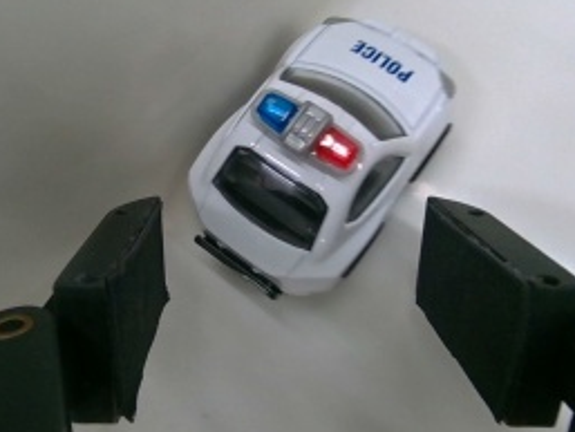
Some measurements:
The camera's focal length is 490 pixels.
Ignore everything else; how wide is the white toy police car? Answer: 3.7 cm
How long is the white toy police car, as best you can tell? Answer: 6.5 cm
What distance separates the white toy police car from the camera? Answer: 8.9 cm
